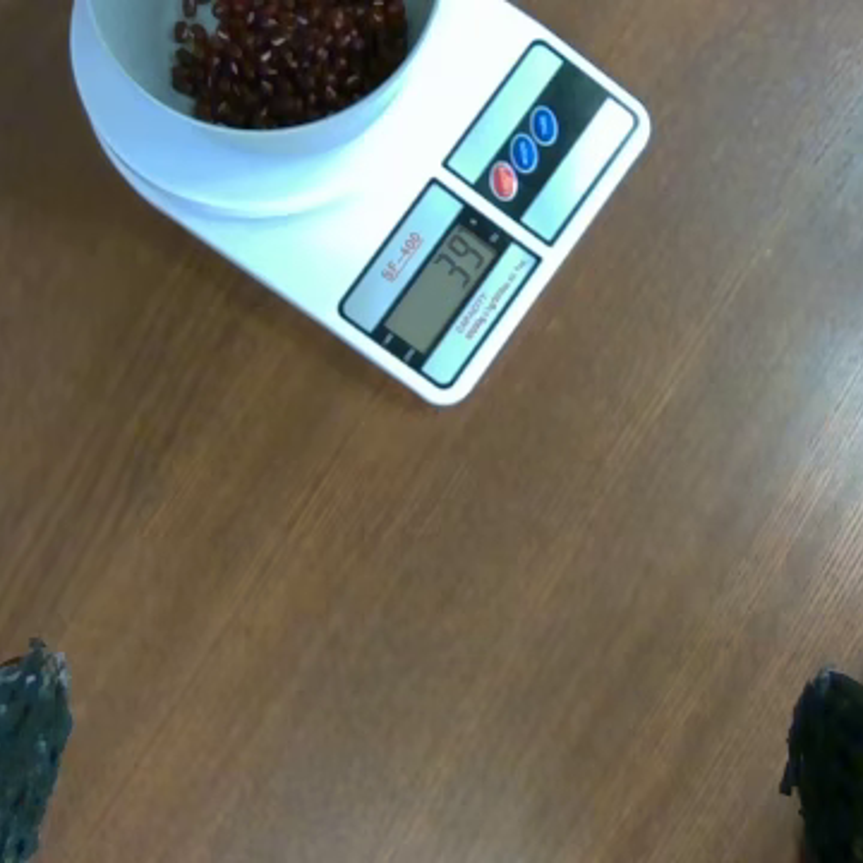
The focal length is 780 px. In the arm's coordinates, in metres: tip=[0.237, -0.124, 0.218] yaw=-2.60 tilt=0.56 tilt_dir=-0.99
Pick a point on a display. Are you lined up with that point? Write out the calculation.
Display: at (454, 272)
Where the gripper would land: (452, 571)
Gap right in the image ≈ 0.000 m
Gap up in the image ≈ 0.122 m
Image right, in the arm's axes = (cos(yaw), sin(yaw)) = (cos(-2.60), sin(-2.60)) = (-0.857, -0.516)
Image up, in the arm's axes = (-sin(yaw), cos(yaw)) = (0.516, -0.857)
Move = gap right * image right + gap up * image up = 0.000 * (-0.857, -0.516) + 0.122 * (0.516, -0.857) = (0.063, -0.105) m
Goal = tip + move = (0.237, -0.124) + (0.063, -0.105) = (0.300, -0.229) m
Length of the move = sqrt(0.063^2 + (-0.105)^2) = 0.122 m
Lined up (within 0.02 m)? 0.122 >= 0.02, so no
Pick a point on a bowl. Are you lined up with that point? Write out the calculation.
Bowl: at (135, 39)
Where the gripper would land: (452, 571)
Gap right in the image ≈ -0.114 m
Gap up in the image ≈ 0.192 m
Image right, in the arm's axes = (cos(yaw), sin(yaw)) = (cos(-2.60), sin(-2.60)) = (-0.857, -0.516)
Image up, in the arm's axes = (-sin(yaw), cos(yaw)) = (0.516, -0.857)
Move = gap right * image right + gap up * image up = -0.114 * (-0.857, -0.516) + 0.192 * (0.516, -0.857) = (0.197, -0.106) m
Goal = tip + move = (0.237, -0.124) + (0.197, -0.106) = (0.434, -0.230) m
Length of the move = sqrt(0.197^2 + (-0.106)^2) = 0.224 m
Lined up (within 0.02 m)? 0.224 >= 0.02, so no
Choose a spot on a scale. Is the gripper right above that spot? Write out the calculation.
Scale: at (411, 228)
Where the gripper would land: (452, 571)
Gap right in the image ≈ -0.018 m
Gap up in the image ≈ 0.138 m
Image right, in the arm's axes = (cos(yaw), sin(yaw)) = (cos(-2.60), sin(-2.60)) = (-0.857, -0.516)
Image up, in the arm's axes = (-sin(yaw), cos(yaw)) = (0.516, -0.857)
Move = gap right * image right + gap up * image up = -0.018 * (-0.857, -0.516) + 0.138 * (0.516, -0.857) = (0.087, -0.109) m
Goal = tip + move = (0.237, -0.124) + (0.087, -0.109) = (0.324, -0.233) m
Length of the move = sqrt(0.087^2 + (-0.109)^2) = 0.139 m
Lined up (within 0.02 m)? 0.139 >= 0.02, so no
